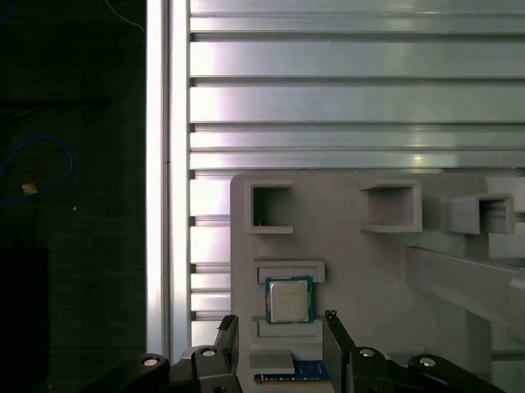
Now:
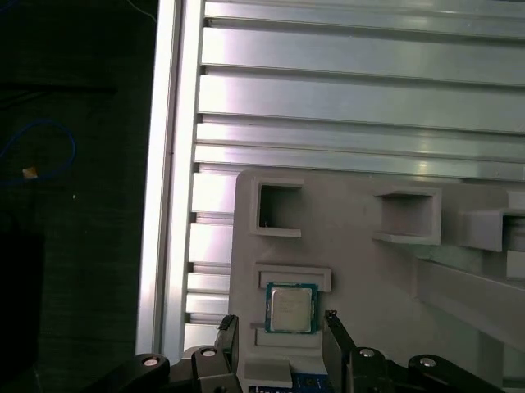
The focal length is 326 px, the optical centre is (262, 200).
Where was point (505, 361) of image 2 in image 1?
[493, 336]
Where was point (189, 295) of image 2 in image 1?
[193, 295]
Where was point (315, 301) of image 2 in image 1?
[311, 292]
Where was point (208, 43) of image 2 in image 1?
[196, 57]
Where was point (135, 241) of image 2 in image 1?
[138, 249]
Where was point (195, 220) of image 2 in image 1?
[194, 224]
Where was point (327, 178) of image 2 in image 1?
[315, 176]
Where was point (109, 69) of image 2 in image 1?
[101, 81]
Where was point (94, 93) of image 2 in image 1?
[88, 106]
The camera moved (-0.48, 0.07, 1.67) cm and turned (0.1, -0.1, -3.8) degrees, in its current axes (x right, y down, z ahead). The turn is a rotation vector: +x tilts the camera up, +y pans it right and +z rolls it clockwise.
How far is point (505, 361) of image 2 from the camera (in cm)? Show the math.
Match in image 1: (493, 336)
Lens distortion: small
Without the rotation = (493, 336) rotated by (-0.1, 0.1, 3.8) degrees = (484, 352)
Disparity in x = 484 - 505 = -21 px
Pixels from centre = 484 - 262 = 222 px
Depth = (focal length * move right - pixels from centre * move ahead) / disparity = (326 * (-0.48) - 222 * 1.67) / (-21) = (-156.48 - 370.74) / (-21) = -527.22 / (-21) = 25.1 cm
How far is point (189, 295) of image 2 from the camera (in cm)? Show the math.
Match in image 1: (193, 295)
Lens distortion: small
Without the rotation = (193, 295) rotated by (-0.1, 0.1, 3.8) degrees = (187, 291)
Disparity in y = 291 - 295 = -4 px, too small to triangulate
Depth ≈ 25.6 cm
